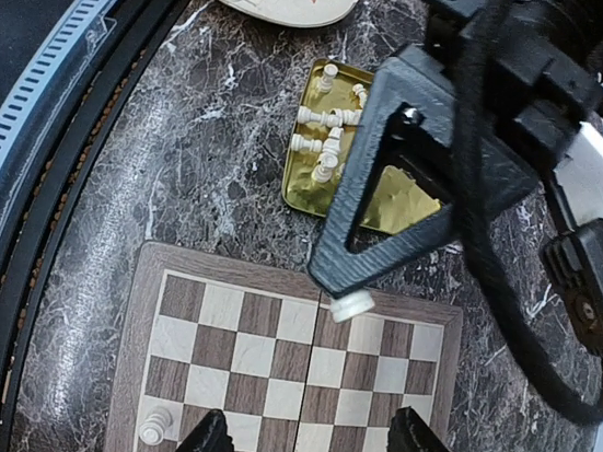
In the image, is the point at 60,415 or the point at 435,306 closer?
the point at 60,415

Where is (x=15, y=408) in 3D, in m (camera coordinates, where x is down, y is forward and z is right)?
(0.148, 0.222, -0.237)

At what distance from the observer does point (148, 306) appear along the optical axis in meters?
0.255

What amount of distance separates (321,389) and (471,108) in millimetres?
239

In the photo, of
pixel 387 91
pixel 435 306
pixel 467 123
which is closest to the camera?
pixel 467 123

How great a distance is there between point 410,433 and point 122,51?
39.2 centimetres

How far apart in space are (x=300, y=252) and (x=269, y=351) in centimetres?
9.2

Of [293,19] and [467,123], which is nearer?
[467,123]

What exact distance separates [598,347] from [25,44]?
0.508 m

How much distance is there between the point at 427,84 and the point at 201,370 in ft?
0.771

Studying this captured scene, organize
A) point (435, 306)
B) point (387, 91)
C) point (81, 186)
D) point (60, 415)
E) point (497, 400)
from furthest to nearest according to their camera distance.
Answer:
point (497, 400) → point (435, 306) → point (81, 186) → point (60, 415) → point (387, 91)

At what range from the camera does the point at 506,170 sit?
0.106 metres

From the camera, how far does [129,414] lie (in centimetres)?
23.0

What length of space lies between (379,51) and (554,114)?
364 millimetres

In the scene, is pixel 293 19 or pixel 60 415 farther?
pixel 293 19

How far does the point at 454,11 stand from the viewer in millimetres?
96

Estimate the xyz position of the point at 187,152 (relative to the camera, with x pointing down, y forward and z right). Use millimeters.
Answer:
(-65, 317, -100)

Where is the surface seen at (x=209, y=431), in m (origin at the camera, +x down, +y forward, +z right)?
(0.048, 0.078, -0.022)

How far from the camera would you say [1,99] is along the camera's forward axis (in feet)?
0.896

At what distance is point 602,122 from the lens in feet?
1.871

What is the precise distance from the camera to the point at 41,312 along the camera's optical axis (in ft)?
0.818

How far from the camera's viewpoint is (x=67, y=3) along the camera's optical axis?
31.5 centimetres

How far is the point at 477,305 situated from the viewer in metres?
0.359
